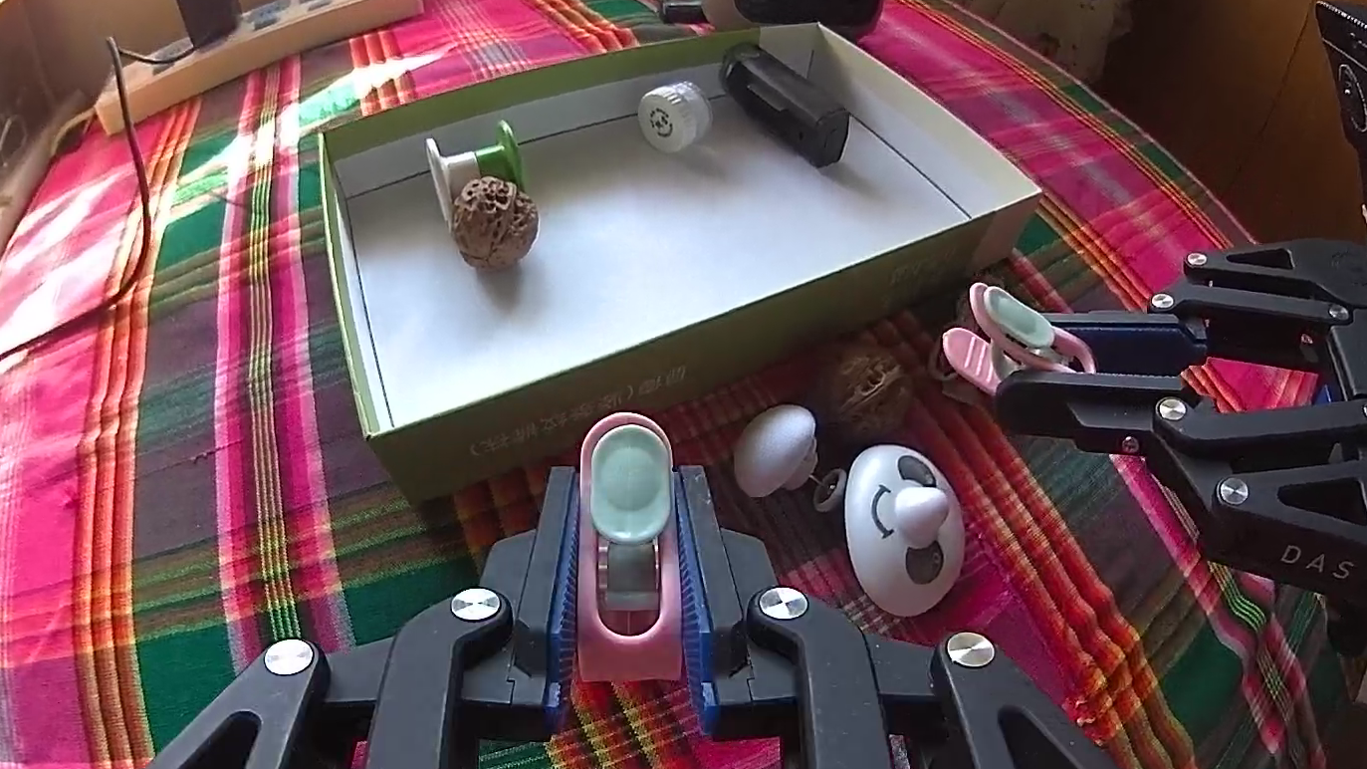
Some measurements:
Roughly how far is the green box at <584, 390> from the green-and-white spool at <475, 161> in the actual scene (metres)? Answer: roughly 0.105 metres
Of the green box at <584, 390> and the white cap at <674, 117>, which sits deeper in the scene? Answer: the white cap
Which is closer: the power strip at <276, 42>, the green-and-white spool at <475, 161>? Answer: the green-and-white spool
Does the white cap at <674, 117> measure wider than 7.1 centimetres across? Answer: no
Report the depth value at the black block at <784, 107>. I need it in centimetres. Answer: roughly 24.1 centimetres
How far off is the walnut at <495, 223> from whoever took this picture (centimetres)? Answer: roughly 18.9 centimetres
